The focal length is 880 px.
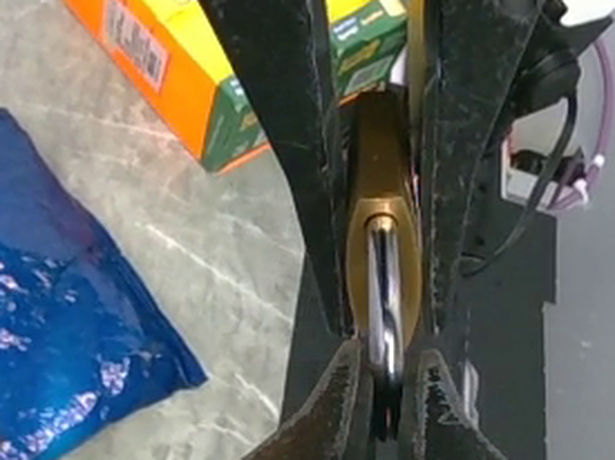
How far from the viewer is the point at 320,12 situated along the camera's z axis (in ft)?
0.43

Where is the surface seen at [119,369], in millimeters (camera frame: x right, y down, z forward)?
(-82, 63, 404)

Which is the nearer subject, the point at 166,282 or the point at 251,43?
the point at 251,43

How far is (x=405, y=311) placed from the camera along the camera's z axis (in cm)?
13.4

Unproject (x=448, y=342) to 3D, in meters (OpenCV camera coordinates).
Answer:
(0.081, 0.065, 0.496)

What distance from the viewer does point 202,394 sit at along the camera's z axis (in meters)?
0.45

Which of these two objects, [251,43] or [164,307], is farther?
[164,307]

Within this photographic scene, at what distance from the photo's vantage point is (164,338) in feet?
1.37

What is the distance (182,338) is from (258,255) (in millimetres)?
86

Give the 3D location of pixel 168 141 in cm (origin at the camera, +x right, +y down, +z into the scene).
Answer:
(-7.6, -4.9, 51.0)

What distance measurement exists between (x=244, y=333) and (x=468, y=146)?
0.34 m

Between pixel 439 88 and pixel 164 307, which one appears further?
pixel 164 307

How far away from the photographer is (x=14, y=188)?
1.424ft

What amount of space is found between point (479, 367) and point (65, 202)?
0.24 meters

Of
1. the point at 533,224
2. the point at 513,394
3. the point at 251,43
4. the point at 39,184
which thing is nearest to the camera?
the point at 251,43

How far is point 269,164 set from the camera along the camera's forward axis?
0.52m

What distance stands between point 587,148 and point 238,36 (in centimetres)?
52.4

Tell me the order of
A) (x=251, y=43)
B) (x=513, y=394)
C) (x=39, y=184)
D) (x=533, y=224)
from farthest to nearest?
1. (x=533, y=224)
2. (x=513, y=394)
3. (x=39, y=184)
4. (x=251, y=43)

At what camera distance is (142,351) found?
1.342 ft

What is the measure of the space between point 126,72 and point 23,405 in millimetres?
208

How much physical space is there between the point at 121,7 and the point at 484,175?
0.23 meters

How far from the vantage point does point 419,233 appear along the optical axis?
5.67 inches

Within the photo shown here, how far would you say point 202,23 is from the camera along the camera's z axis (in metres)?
0.47
